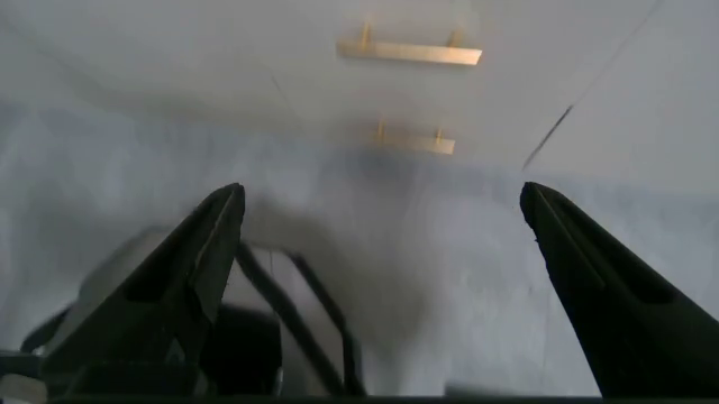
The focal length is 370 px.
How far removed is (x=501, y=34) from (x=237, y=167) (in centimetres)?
63.7

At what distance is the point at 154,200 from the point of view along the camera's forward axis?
0.84 metres

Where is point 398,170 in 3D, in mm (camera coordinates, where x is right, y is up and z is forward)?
(87, 63, 767)

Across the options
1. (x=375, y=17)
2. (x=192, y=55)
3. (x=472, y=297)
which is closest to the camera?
(x=375, y=17)

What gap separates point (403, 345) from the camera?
68.2cm

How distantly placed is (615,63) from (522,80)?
0.09 meters

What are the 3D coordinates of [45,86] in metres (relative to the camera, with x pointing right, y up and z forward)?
(-0.608, 0.222, 0.713)

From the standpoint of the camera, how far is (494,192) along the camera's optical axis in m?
0.72

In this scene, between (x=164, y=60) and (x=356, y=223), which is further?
(x=356, y=223)

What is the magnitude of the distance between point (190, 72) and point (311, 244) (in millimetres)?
387

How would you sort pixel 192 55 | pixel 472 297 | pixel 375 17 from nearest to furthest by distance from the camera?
pixel 375 17 < pixel 192 55 < pixel 472 297

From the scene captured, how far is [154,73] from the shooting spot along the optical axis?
0.57 metres

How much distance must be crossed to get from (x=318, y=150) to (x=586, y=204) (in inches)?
21.38

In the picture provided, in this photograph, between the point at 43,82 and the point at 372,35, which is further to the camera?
the point at 43,82

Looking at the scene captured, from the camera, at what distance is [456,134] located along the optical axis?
1.842ft

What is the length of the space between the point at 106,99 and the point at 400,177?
0.60 metres

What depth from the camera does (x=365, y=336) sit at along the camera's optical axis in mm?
703

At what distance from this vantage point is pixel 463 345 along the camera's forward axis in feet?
2.15

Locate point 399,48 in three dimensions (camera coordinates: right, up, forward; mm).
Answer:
(46, 162, 392)

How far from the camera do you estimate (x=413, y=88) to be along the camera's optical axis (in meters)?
0.47

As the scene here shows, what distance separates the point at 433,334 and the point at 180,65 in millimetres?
612

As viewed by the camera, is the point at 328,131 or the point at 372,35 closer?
the point at 372,35

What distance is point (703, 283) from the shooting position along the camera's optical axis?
23.80 inches
